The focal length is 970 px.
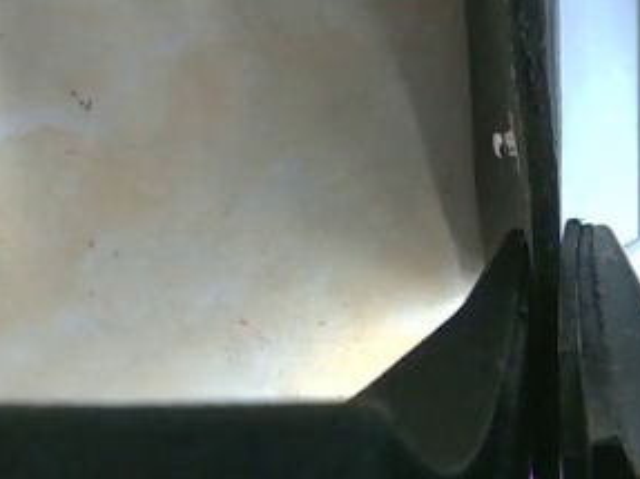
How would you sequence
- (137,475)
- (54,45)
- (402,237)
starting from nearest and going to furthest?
(137,475) < (54,45) < (402,237)

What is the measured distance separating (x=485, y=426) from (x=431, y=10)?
0.122m

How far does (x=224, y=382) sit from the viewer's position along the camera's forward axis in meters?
0.185

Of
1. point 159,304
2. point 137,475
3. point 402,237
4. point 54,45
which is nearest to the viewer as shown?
point 137,475

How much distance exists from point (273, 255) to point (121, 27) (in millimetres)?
49

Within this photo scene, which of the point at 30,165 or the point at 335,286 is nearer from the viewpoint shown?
the point at 30,165

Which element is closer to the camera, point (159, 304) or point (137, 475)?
point (137, 475)

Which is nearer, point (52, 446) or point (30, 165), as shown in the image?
point (52, 446)

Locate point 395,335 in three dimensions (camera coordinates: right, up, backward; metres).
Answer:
(0.016, -0.020, -0.203)

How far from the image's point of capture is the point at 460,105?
0.197 meters

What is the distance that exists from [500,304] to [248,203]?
0.240ft

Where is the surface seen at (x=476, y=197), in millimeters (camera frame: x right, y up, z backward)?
(33, 9, -205)

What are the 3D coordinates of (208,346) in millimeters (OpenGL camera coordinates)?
(-18, -18, -181)

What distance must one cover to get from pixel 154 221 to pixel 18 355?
28 mm

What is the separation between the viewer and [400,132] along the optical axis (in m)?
0.190

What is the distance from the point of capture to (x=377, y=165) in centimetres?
18.9

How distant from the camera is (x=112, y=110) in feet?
0.526

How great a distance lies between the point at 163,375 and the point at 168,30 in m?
0.058

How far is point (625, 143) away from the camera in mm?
202

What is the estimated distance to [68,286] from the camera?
6.49 inches

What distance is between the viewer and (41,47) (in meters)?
0.152

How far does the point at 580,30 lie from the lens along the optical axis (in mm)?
188
